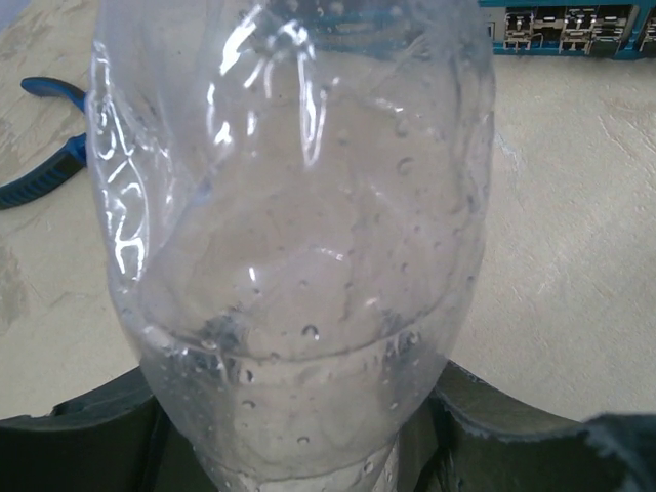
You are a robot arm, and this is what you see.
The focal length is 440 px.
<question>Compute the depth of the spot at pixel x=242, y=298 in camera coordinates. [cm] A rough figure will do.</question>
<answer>around 7 centimetres</answer>
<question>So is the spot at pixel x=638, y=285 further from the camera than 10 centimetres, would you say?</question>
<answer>yes</answer>
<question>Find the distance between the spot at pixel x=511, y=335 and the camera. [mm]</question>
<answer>around 210 millimetres</answer>
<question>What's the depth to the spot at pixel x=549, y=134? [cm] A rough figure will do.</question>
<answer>around 24 centimetres</answer>
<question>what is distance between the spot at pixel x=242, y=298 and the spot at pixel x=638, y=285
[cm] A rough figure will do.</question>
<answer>around 21 centimetres</answer>
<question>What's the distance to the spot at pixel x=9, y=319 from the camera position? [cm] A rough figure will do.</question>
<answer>around 32 centimetres</answer>
